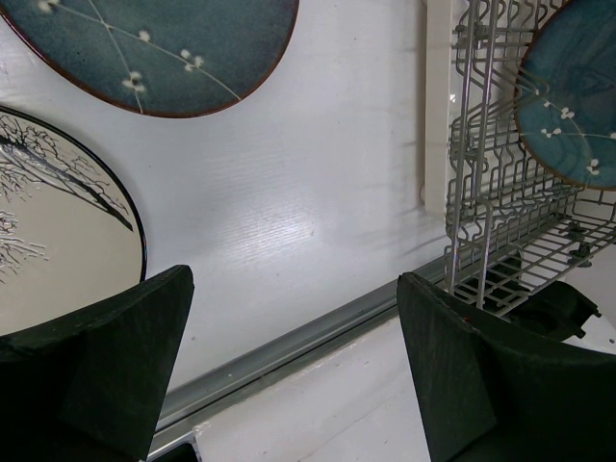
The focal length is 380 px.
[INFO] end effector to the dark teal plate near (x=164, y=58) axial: 19.2 cm
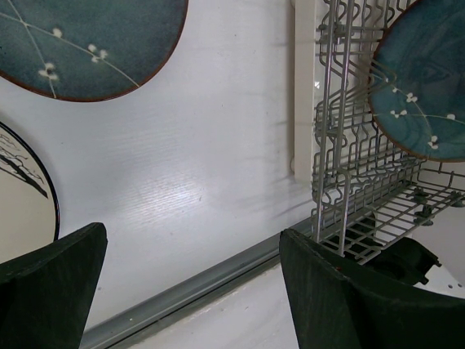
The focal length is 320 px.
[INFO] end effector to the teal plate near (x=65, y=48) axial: 18.8 cm
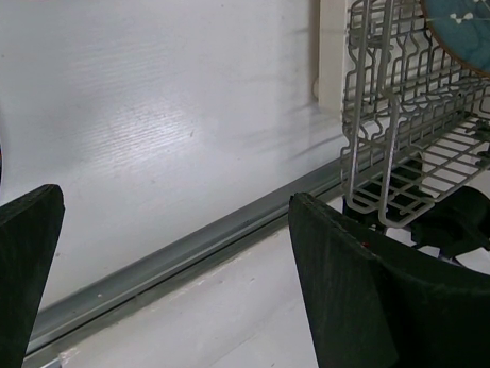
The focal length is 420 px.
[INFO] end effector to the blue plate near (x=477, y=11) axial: 30.0 cm
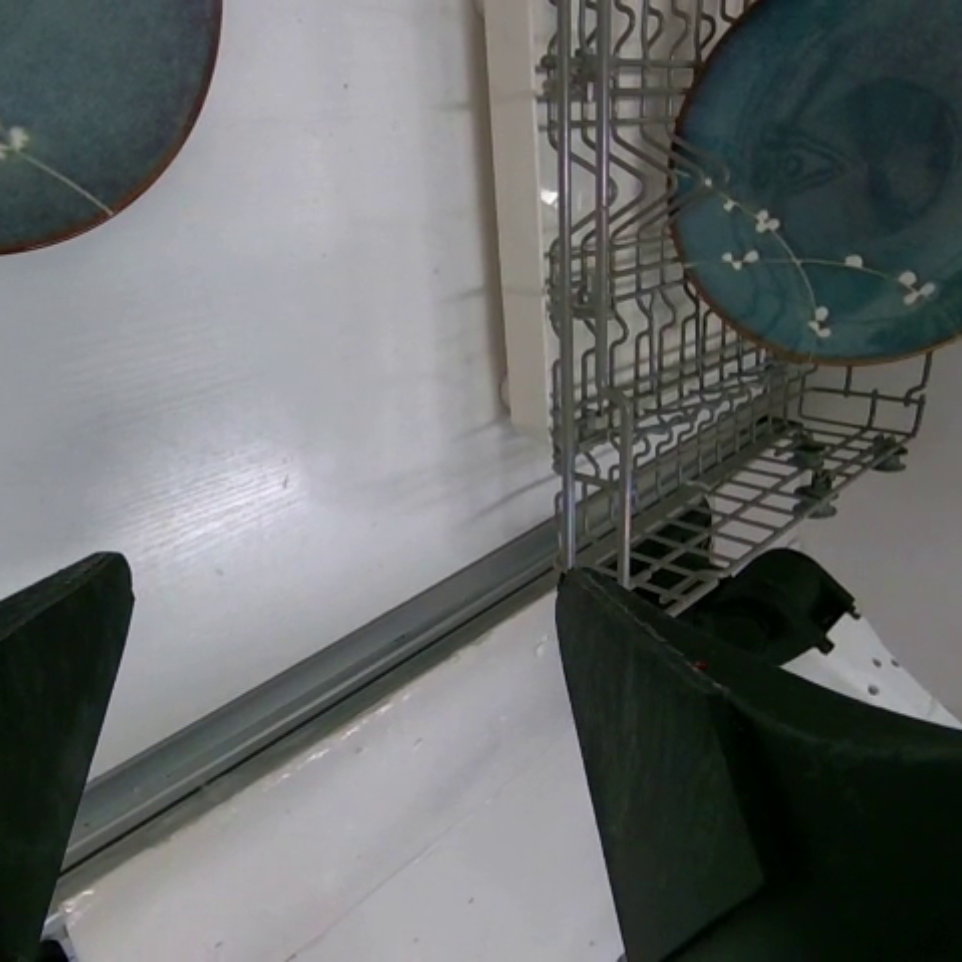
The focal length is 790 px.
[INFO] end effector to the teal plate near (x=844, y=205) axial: 31.3 cm
